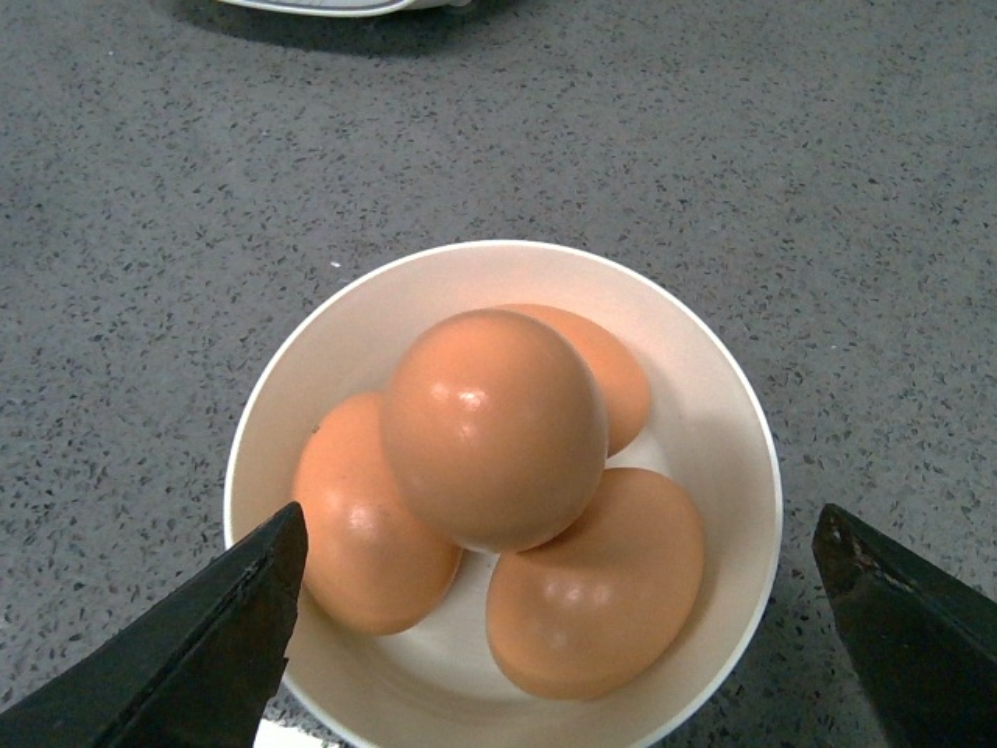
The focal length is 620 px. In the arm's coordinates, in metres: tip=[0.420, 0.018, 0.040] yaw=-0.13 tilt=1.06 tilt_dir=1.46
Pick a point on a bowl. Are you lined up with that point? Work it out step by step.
Bowl: pixel (732, 423)
Spot straight below the gripper: (544, 544)
Gap right in the picture: about 0.044 m
Gap up in the picture: about 0.033 m
Picture right, in the arm's axes = (cos(yaw), sin(yaw)) = (cos(-0.13), sin(-0.13)) = (0.992, -0.130)
Picture up, in the arm's axes = (-sin(yaw), cos(yaw)) = (0.130, 0.992)
Move = gap right * picture right + gap up * picture up = 0.044 * (0.992, -0.130) + 0.033 * (0.130, 0.992) = (0.048, 0.027) m
Goal = tip + move = (0.420, 0.018) + (0.048, 0.027) = (0.468, 0.045) m
Distance to move = sqrt(0.048^2 + 0.027^2) = 0.055 m
Lined up (within 0.02 m)? 0.055 >= 0.02, so no
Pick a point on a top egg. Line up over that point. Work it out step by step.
Top egg: pixel (496, 426)
Spot straight below the gripper: (544, 544)
Gap right in the picture: about -0.009 m
Gap up in the picture: about 0.013 m
Picture right, in the arm's axes = (cos(yaw), sin(yaw)) = (cos(-0.13), sin(-0.13)) = (0.992, -0.130)
Picture up, in the arm's axes = (-sin(yaw), cos(yaw)) = (0.130, 0.992)
Move = gap right * picture right + gap up * picture up = -0.009 * (0.992, -0.130) + 0.013 * (0.130, 0.992) = (-0.007, 0.014) m
Goal = tip + move = (0.420, 0.018) + (-0.007, 0.014) = (0.413, 0.032) m
Distance to move = sqrt((-0.007)^2 + 0.014^2) = 0.016 m
Already lined up (within 0.02 m)? 0.016 < 0.02, so yes
